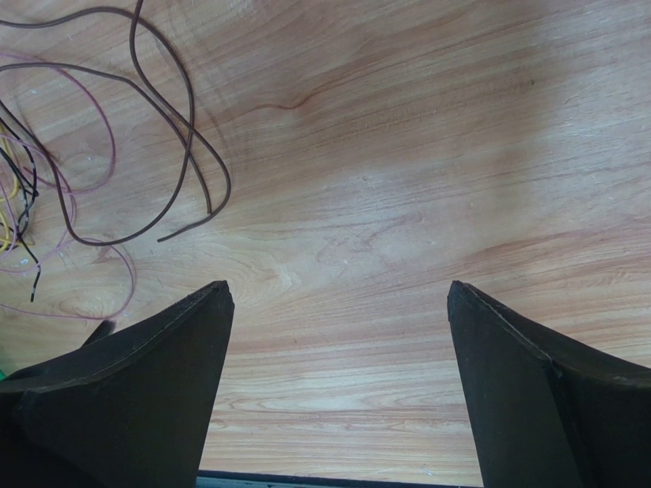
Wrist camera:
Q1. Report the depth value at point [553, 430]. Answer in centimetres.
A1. Point [553, 430] appears at a camera distance of 7.3 cm.

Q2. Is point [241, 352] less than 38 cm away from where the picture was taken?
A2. Yes.

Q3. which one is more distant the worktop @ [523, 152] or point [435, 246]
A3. Ranking the worktop @ [523, 152] and point [435, 246] by depth, the farther comes out as point [435, 246].

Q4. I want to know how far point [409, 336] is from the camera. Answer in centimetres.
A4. Looking through the camera, point [409, 336] is about 22.3 cm away.

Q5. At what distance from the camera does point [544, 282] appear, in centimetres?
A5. In this image, the depth of point [544, 282] is roughly 18.5 cm.

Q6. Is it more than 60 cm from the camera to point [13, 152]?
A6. No.

